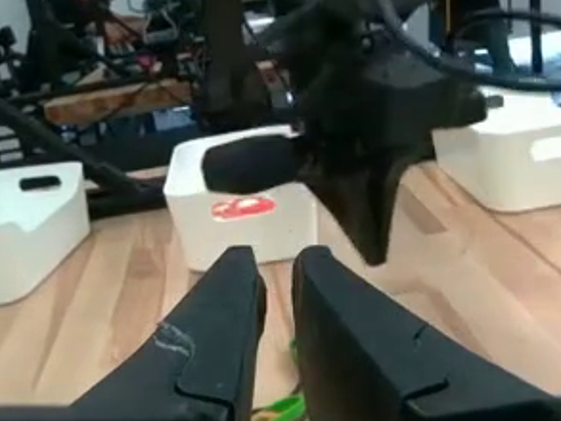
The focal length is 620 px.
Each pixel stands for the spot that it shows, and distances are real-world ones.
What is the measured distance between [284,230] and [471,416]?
51.5 centimetres

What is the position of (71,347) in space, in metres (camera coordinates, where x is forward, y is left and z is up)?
(0.487, 0.165, -0.108)

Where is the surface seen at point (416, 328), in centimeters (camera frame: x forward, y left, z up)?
(7.7, -1.6, -1.4)

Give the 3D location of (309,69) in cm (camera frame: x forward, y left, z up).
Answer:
(36.9, -1.6, 8.3)

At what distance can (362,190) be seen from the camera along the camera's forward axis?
38.6 centimetres

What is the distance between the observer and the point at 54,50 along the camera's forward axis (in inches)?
81.83

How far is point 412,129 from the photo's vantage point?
13.80 inches

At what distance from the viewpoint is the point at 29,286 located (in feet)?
1.93

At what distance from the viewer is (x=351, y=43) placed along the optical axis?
1.114 ft

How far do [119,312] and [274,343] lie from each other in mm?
154

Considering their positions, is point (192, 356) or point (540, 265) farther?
point (540, 265)

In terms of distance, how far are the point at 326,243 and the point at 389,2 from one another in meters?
0.34

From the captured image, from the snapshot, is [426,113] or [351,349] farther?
[426,113]

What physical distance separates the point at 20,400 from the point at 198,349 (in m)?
0.41

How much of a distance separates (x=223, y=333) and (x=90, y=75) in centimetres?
206.8

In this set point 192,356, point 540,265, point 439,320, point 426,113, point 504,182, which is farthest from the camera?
point 504,182

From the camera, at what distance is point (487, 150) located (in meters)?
0.59

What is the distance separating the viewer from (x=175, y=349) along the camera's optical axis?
6.9 centimetres

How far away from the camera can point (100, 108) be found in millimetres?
1715

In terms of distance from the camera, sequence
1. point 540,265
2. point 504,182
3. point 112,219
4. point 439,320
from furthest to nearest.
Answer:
1. point 112,219
2. point 504,182
3. point 540,265
4. point 439,320

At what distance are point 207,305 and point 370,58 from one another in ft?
0.92

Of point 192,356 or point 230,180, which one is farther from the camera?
point 230,180

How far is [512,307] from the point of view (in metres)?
0.46
